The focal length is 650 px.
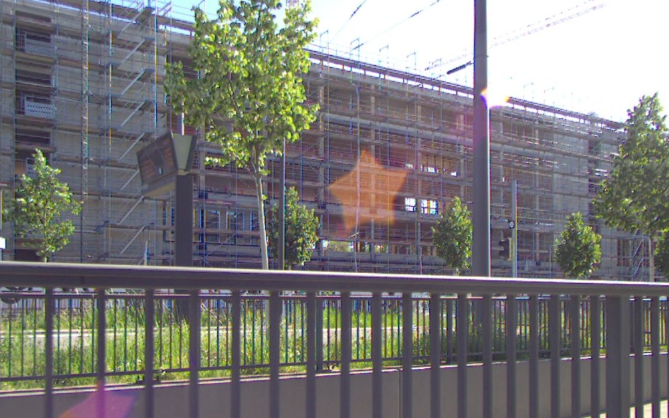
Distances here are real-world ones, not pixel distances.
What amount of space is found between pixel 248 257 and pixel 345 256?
32.0 ft

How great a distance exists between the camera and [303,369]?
8652 millimetres

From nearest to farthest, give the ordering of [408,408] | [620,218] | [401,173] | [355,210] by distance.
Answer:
[408,408]
[620,218]
[355,210]
[401,173]

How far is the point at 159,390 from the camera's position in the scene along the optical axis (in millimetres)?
7208

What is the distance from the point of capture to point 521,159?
7416cm

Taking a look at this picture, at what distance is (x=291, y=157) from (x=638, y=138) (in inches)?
1517

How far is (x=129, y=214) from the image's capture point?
44967 mm

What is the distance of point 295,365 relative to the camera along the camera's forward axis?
9.02 metres

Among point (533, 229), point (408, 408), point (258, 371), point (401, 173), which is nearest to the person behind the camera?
point (258, 371)

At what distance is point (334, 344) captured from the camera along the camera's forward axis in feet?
6.39

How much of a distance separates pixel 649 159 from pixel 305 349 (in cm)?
1510

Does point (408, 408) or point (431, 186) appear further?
point (431, 186)

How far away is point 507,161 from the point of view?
2643 inches

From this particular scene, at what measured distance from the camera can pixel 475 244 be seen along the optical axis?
1287cm

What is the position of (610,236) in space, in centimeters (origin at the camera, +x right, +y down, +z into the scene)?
(3107, 329, 7818)

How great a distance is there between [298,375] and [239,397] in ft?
3.07

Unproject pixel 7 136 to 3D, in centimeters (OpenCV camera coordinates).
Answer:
(-2053, -446, 3997)

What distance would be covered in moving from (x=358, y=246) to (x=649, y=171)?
5223 cm

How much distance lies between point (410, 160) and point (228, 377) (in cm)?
5470

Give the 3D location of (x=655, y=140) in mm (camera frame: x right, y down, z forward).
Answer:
(7259, -1441, 16134)

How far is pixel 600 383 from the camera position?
271 cm

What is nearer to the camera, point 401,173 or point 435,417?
point 435,417

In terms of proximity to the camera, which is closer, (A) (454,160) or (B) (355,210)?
(B) (355,210)
